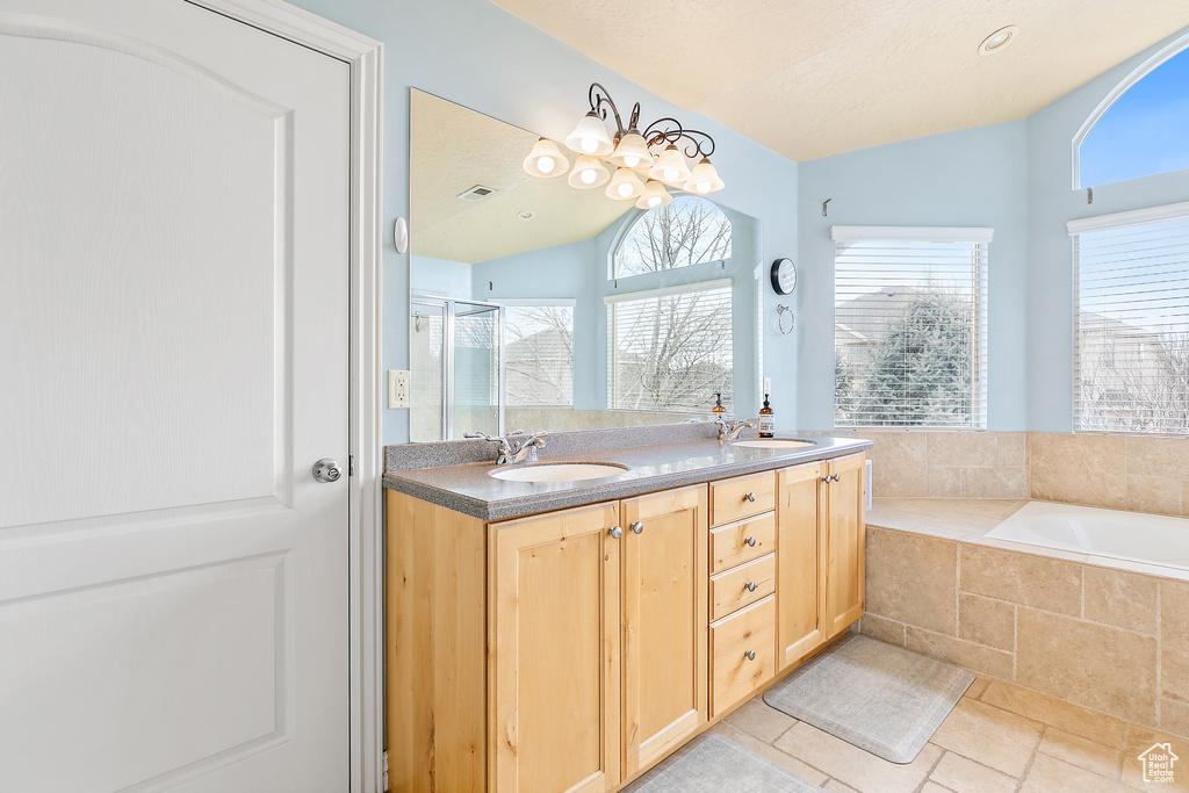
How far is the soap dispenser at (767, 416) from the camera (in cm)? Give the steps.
Edge pixels: (766, 394), (766, 437)
Physical size: about 22.2 cm
Size in the image = 437 - 394 = 43 px
Focal length: about 550 px
Depth = focal length * physical size / size in the image = 550 * 22.2 / 43 = 284.0 cm
